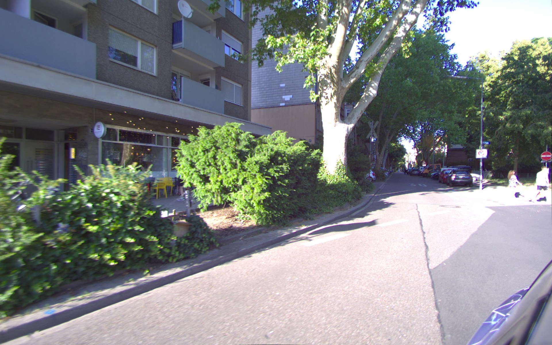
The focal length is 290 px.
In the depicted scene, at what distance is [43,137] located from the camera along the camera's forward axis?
1174cm

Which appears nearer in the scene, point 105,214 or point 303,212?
point 105,214

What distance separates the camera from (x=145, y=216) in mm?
7561

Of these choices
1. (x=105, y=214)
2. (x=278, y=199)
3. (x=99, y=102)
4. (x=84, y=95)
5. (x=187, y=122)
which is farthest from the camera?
(x=187, y=122)

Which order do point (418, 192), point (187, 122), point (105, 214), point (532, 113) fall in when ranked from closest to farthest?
point (105, 214) → point (187, 122) → point (418, 192) → point (532, 113)

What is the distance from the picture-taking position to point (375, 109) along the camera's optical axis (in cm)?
3230

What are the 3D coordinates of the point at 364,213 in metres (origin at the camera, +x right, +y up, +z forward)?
(3.12, -1.43, 9.62)

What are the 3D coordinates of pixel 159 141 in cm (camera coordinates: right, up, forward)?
(-541, 128, 1374)

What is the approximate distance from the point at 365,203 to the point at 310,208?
13.4 feet

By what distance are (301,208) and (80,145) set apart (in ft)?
28.7

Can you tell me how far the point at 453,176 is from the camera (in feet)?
82.0

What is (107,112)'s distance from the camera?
11.3 m

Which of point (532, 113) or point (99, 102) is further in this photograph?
point (532, 113)

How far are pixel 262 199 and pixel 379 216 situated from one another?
4569mm

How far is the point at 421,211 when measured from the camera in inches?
387

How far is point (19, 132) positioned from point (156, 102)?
5.31 m

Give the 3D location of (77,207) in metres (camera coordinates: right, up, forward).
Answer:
(-2.37, -0.45, 3.48)

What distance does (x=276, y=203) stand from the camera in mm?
6513

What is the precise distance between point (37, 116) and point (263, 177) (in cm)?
815

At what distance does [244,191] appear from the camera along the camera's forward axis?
249 inches

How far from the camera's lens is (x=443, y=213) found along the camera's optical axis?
924 centimetres

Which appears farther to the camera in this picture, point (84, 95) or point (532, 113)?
point (532, 113)

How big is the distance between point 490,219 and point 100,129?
13.1 m
